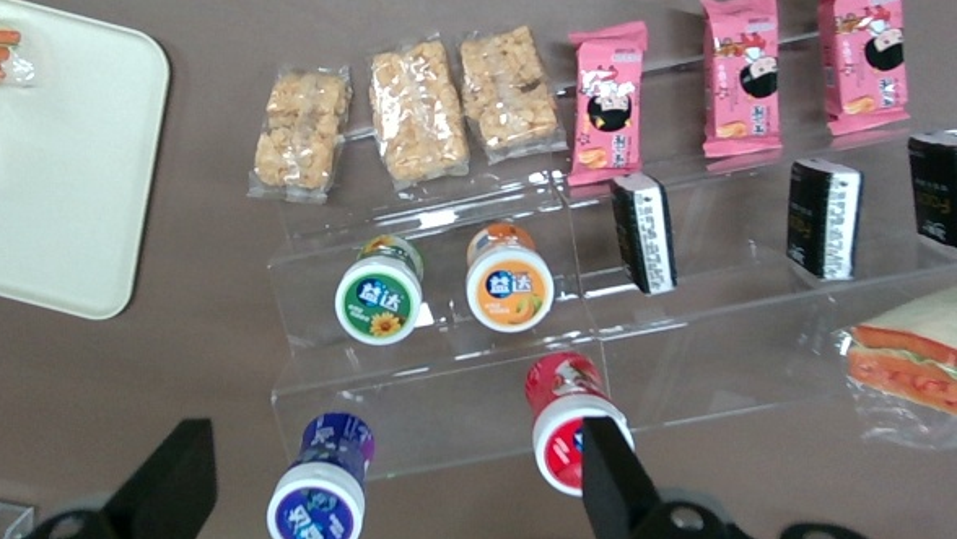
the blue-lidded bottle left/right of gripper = Left
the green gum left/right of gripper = Left
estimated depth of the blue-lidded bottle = 36 cm
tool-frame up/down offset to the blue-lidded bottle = Down 14 cm
